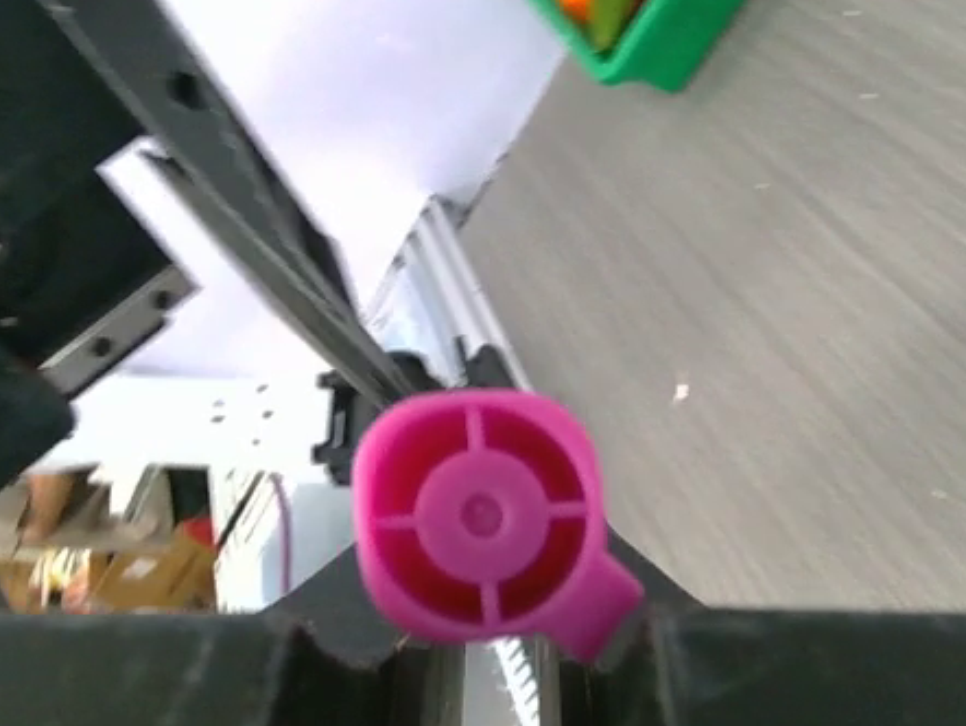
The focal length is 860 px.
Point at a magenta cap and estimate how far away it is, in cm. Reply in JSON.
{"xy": [475, 484], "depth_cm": 6.7}
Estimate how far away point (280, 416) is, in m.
0.522
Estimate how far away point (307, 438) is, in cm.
51.7
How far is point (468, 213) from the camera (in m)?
0.804
